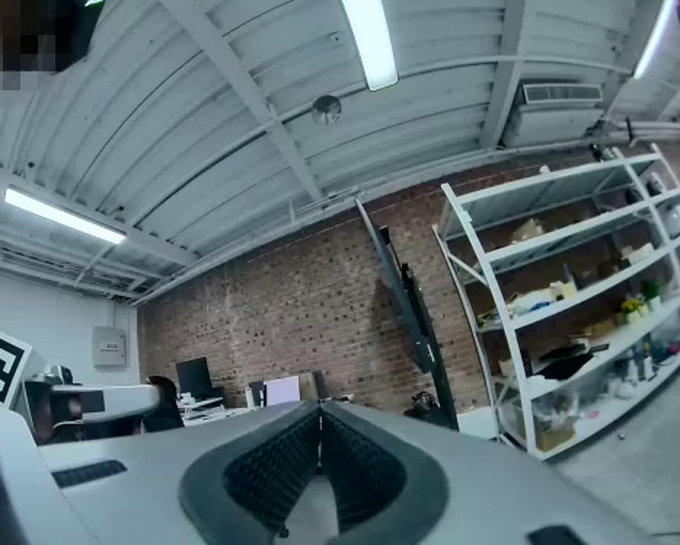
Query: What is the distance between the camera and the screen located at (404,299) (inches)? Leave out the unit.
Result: 29.0
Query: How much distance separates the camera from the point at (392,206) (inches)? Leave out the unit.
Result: 86.7
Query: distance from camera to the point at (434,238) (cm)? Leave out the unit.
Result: 198.9
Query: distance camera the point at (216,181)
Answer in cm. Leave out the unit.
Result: 189.0
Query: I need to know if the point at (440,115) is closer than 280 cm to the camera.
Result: Yes
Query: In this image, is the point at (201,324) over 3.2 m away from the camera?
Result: No
